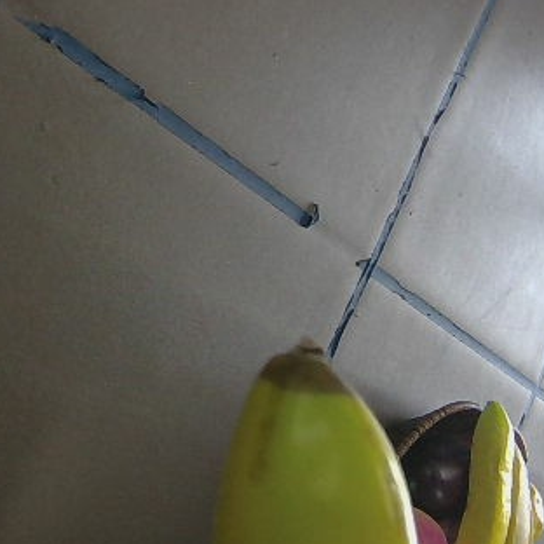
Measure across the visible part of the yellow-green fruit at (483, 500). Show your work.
True size ≈ 3.5 cm
Edge pixels: (468, 498), (511, 506)
Size in pixels = √((511 − 468)² + (506 − 498)²) = 44 px
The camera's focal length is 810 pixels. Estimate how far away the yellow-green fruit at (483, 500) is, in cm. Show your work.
Distance = focal length × true size ÷ size in pixels = 810 × 3.5 ÷ 44 = 64.4 cm
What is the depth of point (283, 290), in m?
0.562
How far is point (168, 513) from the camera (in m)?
0.528
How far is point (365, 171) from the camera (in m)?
0.599
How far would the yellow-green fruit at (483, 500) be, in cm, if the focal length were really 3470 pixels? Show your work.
Distance = focal length × true size ÷ size in pixels = 3470 × 3.5 ÷ 44 = 276.0 cm
